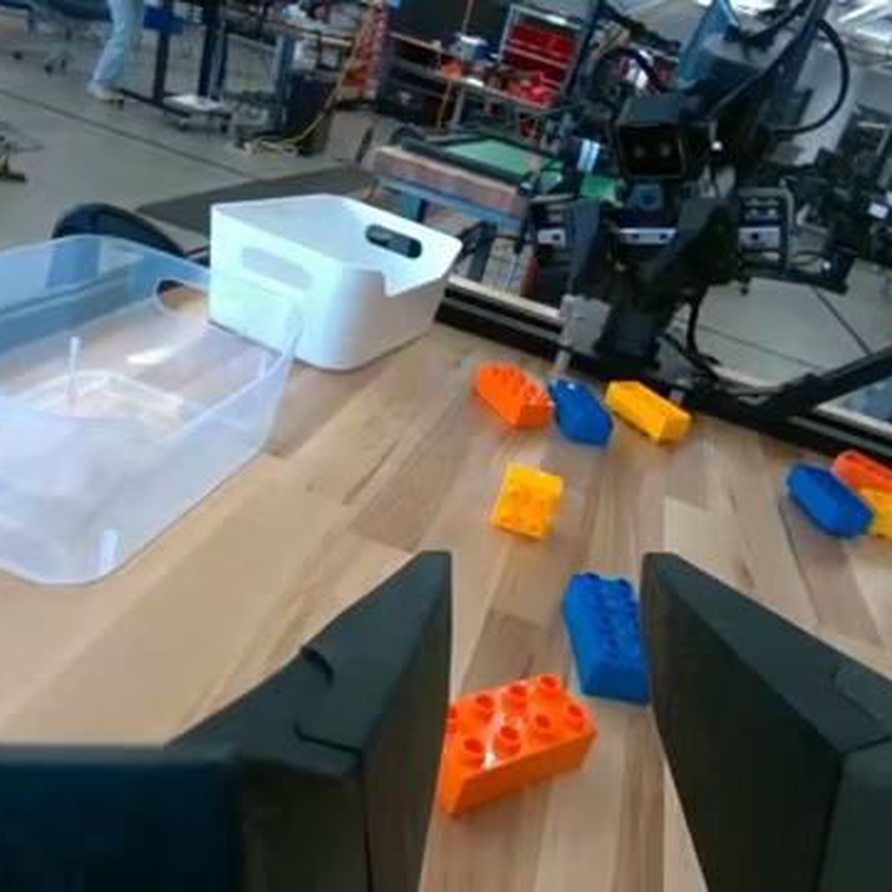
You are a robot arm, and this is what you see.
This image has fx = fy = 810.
(1) How far must you still advance to be level with the orange block near [521, 732]? A rough figure will do.
Solution: 5 inches
(2) Looking down from my wrist, is the blue block near [598, 598] off to my left? Answer yes or no.
Solution: no
(3) Going by the picture from the wrist, should the gripper shift up or shift down to point at the blue block near [598, 598]?
Solution: down
(4) Looking down the gripper's axis, how far ahead of the tips is the blue block near [598, 598]? A rough figure will do.
Solution: 9 inches
